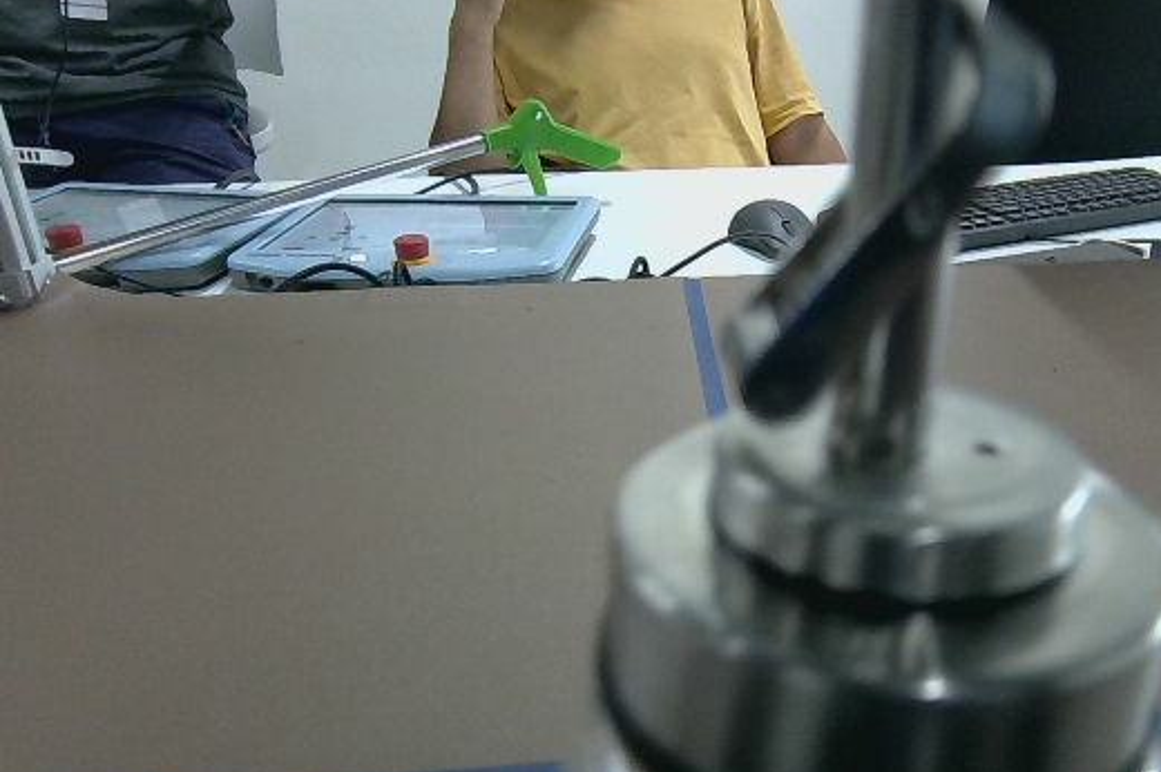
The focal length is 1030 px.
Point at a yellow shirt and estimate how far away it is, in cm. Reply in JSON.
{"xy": [637, 54], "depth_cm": 143.7}
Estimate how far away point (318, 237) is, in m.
0.956
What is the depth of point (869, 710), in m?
0.229
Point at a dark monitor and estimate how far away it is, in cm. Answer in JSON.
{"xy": [1159, 32], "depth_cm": 73.1}
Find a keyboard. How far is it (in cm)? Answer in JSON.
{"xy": [1095, 204], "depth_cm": 108.9}
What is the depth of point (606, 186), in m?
1.199
